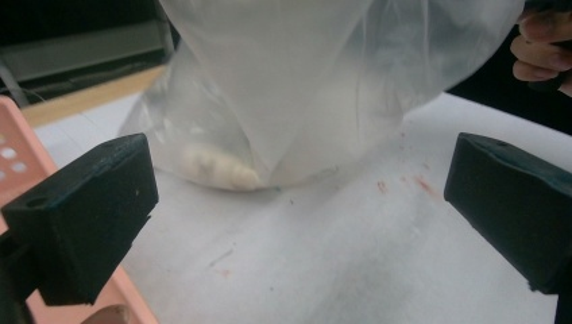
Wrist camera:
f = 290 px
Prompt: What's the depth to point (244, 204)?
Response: 1 foot

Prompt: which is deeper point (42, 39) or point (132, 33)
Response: point (132, 33)

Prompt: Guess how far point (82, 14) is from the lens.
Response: 5 feet

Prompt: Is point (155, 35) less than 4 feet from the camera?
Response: no

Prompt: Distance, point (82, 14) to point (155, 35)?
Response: 1 foot

